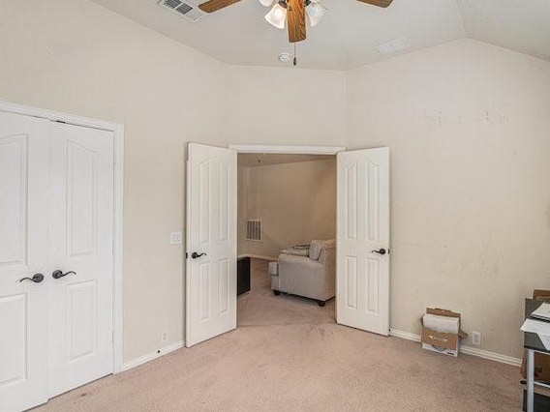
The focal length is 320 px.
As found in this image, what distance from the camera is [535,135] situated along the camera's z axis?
281cm

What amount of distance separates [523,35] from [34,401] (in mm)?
4682

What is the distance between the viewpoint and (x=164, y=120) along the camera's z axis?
3230mm

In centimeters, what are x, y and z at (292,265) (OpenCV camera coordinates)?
(28, 91, 495)

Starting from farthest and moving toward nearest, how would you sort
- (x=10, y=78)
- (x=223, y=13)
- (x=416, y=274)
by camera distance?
(x=416, y=274), (x=223, y=13), (x=10, y=78)

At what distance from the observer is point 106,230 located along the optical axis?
2.81 m

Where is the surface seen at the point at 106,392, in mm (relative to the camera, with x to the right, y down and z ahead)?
(-1314, 1454, 2576)

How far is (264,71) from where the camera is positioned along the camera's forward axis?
3.93 metres

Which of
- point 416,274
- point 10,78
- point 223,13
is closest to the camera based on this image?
point 10,78

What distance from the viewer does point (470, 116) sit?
10.3 ft

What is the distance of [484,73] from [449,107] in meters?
0.41

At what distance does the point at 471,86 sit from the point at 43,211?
3905 mm

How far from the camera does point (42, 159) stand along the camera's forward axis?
2.44 meters

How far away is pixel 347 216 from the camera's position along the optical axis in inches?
152

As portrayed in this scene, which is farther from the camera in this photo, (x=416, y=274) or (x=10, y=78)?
(x=416, y=274)

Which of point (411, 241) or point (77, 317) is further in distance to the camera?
point (411, 241)

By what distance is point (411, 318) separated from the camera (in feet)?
11.5

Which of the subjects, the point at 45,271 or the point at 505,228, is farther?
the point at 505,228

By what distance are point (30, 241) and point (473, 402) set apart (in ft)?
11.3

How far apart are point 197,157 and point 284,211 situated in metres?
4.90

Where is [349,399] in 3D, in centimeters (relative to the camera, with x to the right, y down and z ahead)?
(56, 146, 241)

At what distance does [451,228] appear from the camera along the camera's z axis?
3.26 metres

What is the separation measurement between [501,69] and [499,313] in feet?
7.58
